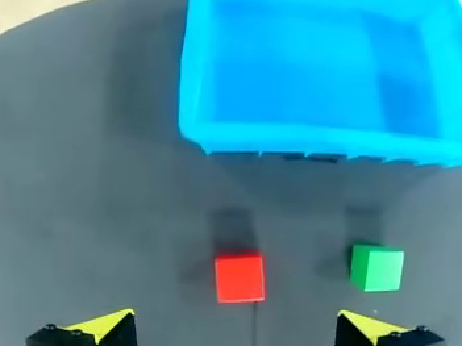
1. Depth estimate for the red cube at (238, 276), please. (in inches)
6.8 inches
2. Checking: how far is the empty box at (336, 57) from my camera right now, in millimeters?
192 millimeters
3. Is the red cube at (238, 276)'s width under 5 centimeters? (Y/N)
Y
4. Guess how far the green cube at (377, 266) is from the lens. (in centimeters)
16.8 centimeters
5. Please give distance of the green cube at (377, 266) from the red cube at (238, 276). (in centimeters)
9.4 centimeters
